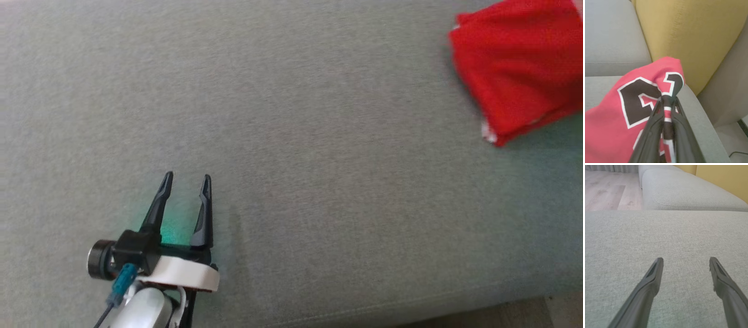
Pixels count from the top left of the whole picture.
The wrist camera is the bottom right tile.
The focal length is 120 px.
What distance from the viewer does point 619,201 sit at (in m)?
1.44

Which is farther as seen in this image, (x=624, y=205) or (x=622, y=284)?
(x=624, y=205)

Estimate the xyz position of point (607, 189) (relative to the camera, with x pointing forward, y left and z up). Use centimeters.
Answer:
(177.3, 80.1, 78.1)

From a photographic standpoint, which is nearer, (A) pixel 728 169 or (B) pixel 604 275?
(B) pixel 604 275

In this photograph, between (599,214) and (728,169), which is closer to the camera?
(599,214)

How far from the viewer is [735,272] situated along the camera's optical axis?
150mm

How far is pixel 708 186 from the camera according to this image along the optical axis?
73.0cm

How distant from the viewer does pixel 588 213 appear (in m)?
0.30

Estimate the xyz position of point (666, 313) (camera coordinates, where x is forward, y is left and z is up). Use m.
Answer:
(0.113, 0.000, -0.066)

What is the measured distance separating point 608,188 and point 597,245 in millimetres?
1975

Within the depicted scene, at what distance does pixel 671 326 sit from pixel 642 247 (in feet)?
0.38

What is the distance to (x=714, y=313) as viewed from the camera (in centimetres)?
11.2

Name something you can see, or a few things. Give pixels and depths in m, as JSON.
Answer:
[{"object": "wide grey fabric seat", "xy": [686, 231], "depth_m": 0.227}]

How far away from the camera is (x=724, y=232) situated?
232 mm

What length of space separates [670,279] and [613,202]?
1468 mm

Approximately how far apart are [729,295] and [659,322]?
74 millimetres

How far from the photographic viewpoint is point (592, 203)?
4.385 ft

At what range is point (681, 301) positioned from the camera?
0.399 ft
